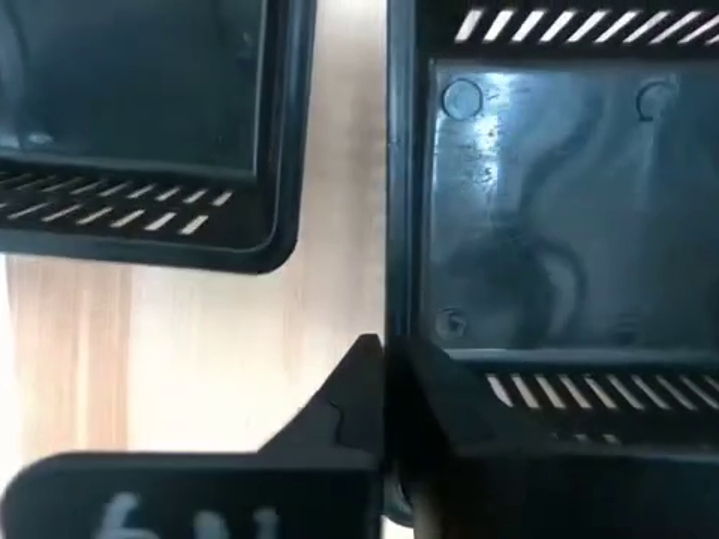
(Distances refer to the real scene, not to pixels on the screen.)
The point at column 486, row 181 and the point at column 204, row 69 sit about 88 mm from each other.
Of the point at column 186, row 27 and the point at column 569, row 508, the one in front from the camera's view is the point at column 569, row 508.
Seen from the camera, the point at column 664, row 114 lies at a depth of 142 mm.
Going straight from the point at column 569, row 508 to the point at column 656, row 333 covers 137 mm.
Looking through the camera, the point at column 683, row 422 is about 130 mm away.
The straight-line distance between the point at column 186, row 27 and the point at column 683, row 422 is 172 mm.
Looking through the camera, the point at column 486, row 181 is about 144 mm away.
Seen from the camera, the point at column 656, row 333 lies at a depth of 153 mm.
